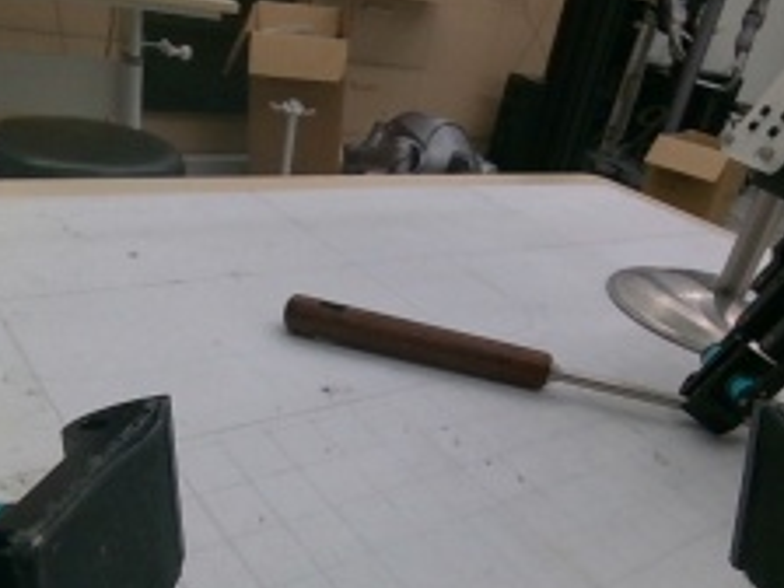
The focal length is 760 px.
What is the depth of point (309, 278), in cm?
42.0
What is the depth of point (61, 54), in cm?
197.8
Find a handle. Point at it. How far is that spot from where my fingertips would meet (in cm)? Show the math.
Where the fingertips would meet: pixel (450, 456), depth ~ 11.4 cm
Handle: pixel (383, 334), depth ~ 35.4 cm
Ahead = object depth - fingertip depth = 35.4 - 11.4 = 24.0 cm
Right of the fingertips ~ -1.1 cm
Down from the fingertips ~ -4.1 cm
Total distance = sqrt(ahead**2 + right**2 + down**2) = sqrt(24.0**2 + (-1.1)**2 + (-4.1)**2) = 24.4 cm
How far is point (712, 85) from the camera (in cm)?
342.5
